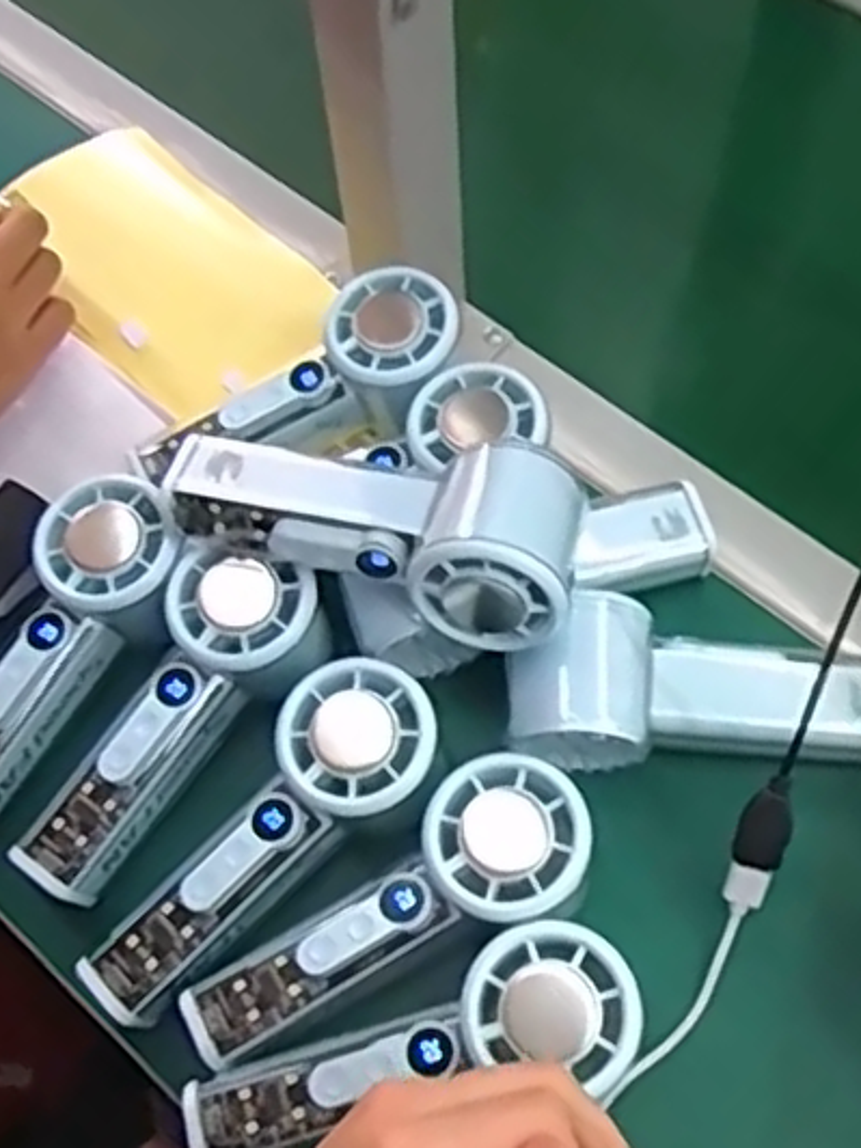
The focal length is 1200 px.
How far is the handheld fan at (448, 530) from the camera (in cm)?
44.0
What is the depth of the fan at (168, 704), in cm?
45.7
